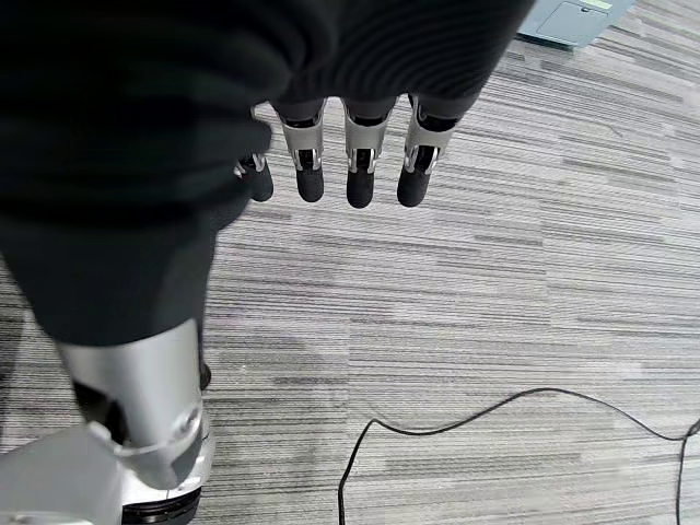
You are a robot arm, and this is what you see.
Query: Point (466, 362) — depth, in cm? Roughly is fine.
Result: I'd say 68 cm.
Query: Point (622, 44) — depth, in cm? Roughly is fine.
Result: Approximately 106 cm.
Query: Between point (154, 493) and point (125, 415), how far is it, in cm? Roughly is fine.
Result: My estimate is 13 cm.
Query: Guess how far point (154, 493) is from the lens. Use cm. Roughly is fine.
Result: 21 cm.
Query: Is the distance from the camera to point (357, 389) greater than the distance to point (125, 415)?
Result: Yes
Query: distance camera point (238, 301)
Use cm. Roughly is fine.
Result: I'd say 62 cm.
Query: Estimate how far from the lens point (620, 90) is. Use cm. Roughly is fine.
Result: It's 100 cm away.
